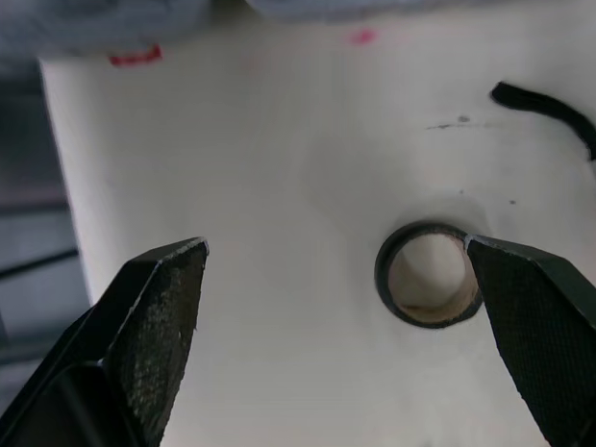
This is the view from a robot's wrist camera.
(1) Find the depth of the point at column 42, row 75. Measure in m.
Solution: about 0.135 m
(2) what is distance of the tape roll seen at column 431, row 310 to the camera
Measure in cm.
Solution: about 15.7 cm
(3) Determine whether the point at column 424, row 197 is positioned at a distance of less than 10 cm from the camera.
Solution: no
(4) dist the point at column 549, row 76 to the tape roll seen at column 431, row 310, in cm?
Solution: about 10.4 cm
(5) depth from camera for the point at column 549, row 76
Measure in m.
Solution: about 0.145 m
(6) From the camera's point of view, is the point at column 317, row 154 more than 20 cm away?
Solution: no
